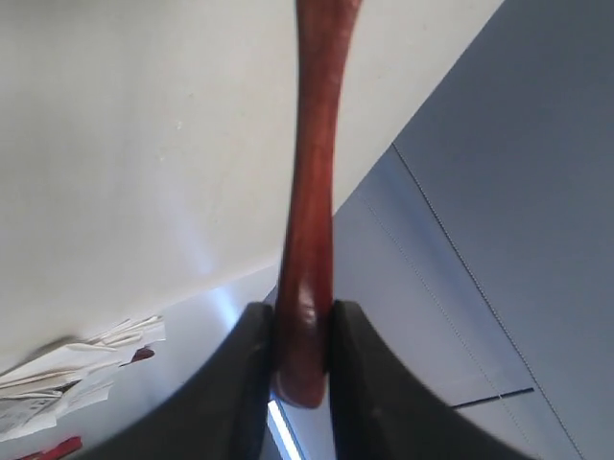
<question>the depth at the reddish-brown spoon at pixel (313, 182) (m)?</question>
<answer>about 0.102 m</answer>
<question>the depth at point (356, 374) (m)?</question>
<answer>about 0.083 m</answer>
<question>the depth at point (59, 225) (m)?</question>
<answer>about 0.318 m</answer>
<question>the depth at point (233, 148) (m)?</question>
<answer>about 0.339 m</answer>
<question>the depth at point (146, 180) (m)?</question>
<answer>about 0.320 m</answer>
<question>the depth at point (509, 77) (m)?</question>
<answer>about 0.645 m</answer>
